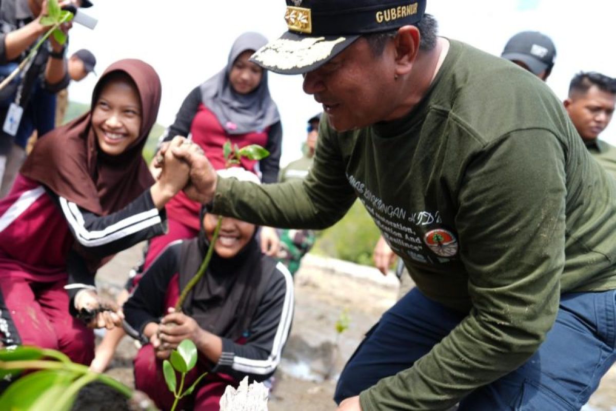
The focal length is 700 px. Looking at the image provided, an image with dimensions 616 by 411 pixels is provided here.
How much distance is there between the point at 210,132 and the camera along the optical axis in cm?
423

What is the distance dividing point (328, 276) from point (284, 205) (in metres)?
6.34

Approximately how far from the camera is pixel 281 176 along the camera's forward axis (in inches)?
233

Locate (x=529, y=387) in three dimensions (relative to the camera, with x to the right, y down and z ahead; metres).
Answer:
(0.63, 0.52, 1.99)

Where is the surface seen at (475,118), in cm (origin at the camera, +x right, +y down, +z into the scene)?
(41, -21, 172)

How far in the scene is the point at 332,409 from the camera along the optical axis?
3.90 m

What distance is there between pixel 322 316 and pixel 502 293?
4.62 meters

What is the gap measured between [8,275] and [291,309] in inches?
48.5

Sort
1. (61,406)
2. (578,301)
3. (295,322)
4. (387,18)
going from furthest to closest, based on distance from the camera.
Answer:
(295,322)
(578,301)
(387,18)
(61,406)

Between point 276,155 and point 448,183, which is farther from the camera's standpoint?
point 276,155

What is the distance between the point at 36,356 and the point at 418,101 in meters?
1.42

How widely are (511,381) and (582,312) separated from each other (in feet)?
0.97

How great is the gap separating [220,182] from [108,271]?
13.2 ft

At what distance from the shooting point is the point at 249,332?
127 inches

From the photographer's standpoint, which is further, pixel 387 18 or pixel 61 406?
pixel 387 18

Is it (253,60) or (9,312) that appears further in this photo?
(9,312)

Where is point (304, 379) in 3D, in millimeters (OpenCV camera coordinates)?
(-24, 1086, 4391)

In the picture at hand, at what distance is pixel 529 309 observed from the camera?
1.71 m

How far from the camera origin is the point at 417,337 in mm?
2453

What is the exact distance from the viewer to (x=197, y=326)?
2873mm

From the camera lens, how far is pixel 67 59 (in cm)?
371

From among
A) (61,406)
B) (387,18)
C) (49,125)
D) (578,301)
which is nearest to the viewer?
(61,406)

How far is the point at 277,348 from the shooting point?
316cm
